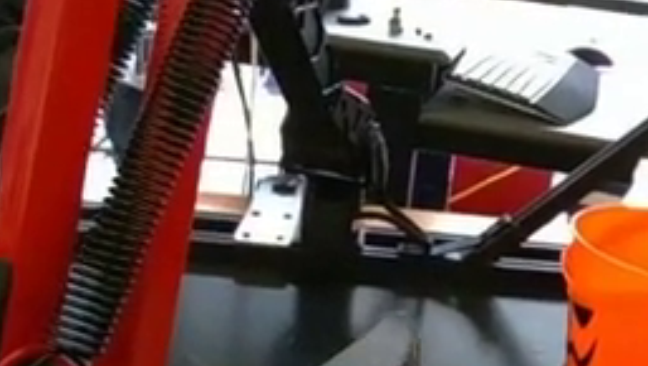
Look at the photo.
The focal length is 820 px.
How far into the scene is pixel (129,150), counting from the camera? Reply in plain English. Roughly 14.6 centimeters from the viewpoint.
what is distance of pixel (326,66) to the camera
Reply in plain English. It's 61.5 centimeters away.
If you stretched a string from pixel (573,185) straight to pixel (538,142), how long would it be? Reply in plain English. Approximately 34.2 centimeters.
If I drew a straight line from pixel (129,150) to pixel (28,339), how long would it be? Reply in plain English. Roughly 3.4 centimeters in a straight line.
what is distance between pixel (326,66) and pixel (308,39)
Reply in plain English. About 4.2 centimeters, straight-line.
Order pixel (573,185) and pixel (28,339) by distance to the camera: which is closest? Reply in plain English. Pixel (28,339) is nearer the lens.
